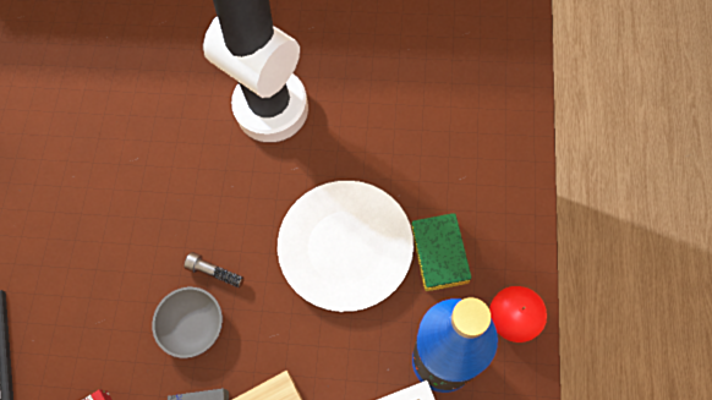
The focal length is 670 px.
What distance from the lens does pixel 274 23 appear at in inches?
39.35

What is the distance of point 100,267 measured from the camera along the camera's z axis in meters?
0.88

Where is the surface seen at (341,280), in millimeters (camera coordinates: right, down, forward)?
(-19, 104, 854)

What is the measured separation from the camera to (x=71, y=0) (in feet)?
3.39

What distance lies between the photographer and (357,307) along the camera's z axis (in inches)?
32.54

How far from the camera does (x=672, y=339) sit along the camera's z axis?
5.634ft

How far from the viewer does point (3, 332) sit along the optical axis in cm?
84.2

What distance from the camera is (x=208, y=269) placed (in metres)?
0.85

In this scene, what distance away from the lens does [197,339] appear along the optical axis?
837 millimetres

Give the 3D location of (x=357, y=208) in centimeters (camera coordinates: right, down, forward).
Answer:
(0.2, 1.1, 88.5)

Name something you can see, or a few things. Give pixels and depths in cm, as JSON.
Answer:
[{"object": "bottle", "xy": [454, 344], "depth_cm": 59.1}, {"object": "sponge", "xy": [441, 252], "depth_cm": 83.9}]
